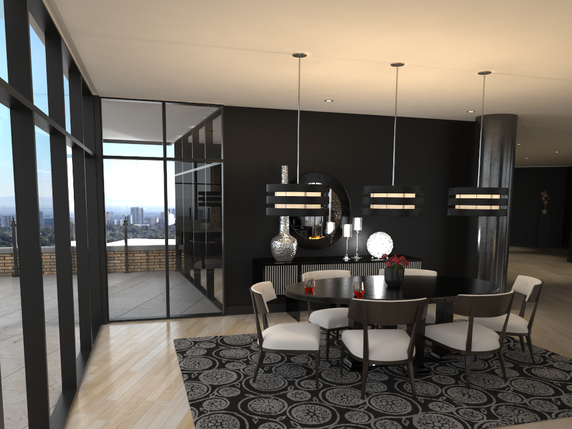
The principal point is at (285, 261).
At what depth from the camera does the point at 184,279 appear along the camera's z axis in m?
6.41

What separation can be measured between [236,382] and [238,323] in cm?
208

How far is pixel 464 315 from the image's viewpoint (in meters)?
4.02

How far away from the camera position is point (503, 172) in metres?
6.78

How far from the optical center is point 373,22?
3.31m

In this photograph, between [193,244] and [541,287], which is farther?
[193,244]

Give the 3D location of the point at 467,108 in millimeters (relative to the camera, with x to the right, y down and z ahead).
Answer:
(2323, -1970, 6320)

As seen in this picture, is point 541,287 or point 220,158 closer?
point 541,287

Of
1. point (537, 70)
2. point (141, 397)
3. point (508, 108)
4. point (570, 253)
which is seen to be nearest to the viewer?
point (141, 397)

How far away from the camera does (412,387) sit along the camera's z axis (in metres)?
3.87

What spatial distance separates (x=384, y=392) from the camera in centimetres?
397

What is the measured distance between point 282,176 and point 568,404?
394 centimetres

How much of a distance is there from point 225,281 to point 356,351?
3025 millimetres

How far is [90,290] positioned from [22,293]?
3035 millimetres

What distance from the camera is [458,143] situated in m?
7.31

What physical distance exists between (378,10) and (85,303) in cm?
373

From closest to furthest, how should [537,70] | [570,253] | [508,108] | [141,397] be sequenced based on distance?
[141,397] < [537,70] < [508,108] < [570,253]

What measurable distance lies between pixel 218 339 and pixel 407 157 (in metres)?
3.82

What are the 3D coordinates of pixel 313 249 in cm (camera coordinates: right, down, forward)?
(38, -16, 684)

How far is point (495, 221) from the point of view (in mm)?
6867

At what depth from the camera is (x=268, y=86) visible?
524 centimetres

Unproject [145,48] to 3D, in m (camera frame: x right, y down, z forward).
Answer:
(-1.12, -1.70, 3.94)

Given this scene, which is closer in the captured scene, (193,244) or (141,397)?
(141,397)
